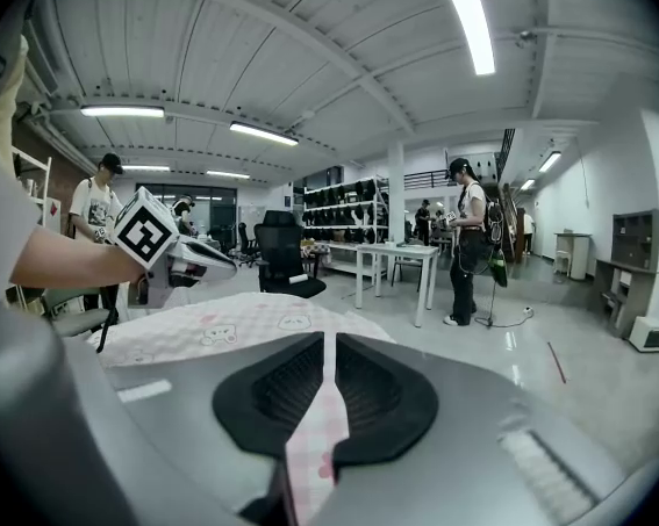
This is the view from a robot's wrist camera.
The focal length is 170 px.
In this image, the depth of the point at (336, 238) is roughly three hundred sixty centimetres.
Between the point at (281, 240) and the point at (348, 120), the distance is two hundred thirty-six centimetres.
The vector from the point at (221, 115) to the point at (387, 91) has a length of two hundred forty-three centimetres.
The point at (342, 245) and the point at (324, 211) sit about eighty-five centimetres from each other.
